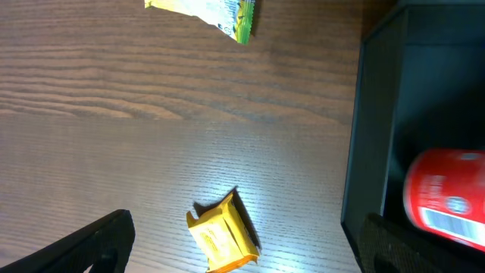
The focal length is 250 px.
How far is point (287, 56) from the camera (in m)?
0.240
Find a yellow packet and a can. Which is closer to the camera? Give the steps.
Yellow packet: at (217, 230), depth ≈ 24.4 cm
Can: at (445, 179), depth ≈ 17.1 cm
Depths: 17.1 < 24.4
Closer to the camera: can
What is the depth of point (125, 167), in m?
0.285
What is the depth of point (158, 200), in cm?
28.3
